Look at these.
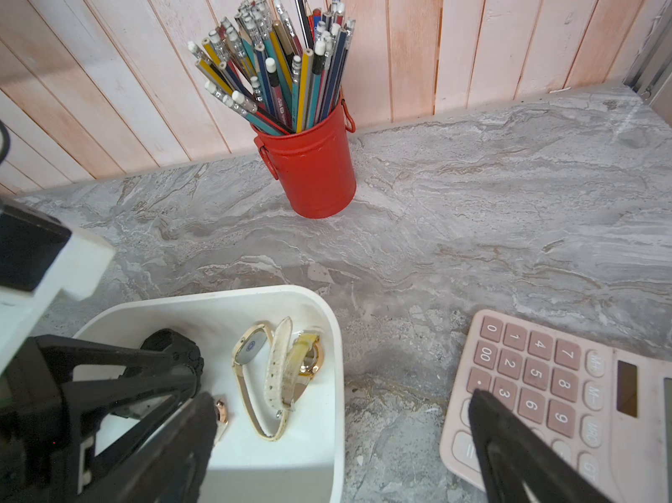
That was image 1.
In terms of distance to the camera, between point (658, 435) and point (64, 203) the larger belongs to point (64, 203).
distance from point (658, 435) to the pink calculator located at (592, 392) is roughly 3.4 cm
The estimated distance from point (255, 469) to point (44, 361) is 15.9 cm.
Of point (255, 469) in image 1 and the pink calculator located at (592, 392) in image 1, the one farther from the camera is point (255, 469) in image 1.
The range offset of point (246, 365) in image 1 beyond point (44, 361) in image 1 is 12.2 cm.
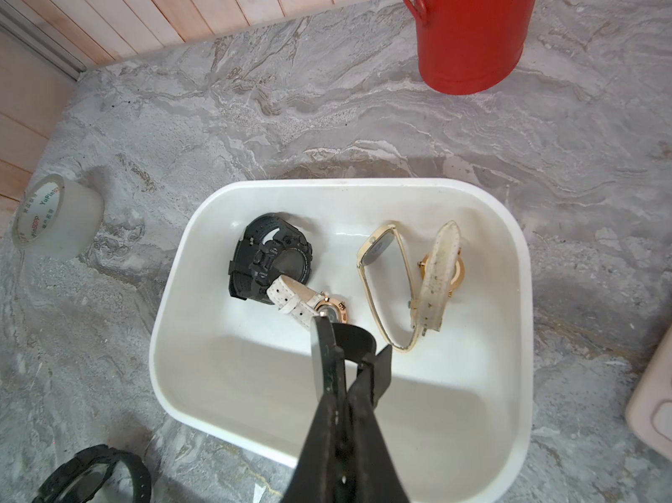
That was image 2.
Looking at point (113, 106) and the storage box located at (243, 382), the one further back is point (113, 106).
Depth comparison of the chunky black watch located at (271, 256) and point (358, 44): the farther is point (358, 44).
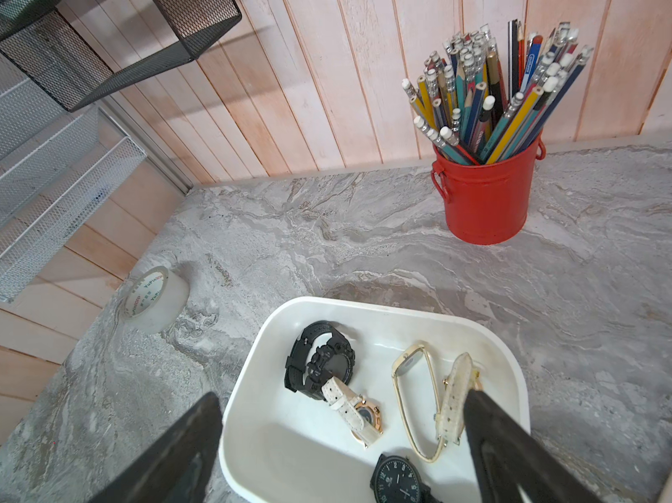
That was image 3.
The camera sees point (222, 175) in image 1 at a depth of 45.3 cm.
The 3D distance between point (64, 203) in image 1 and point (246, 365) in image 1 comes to 49.7 cm.
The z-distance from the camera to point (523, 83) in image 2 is 23.9 cm.
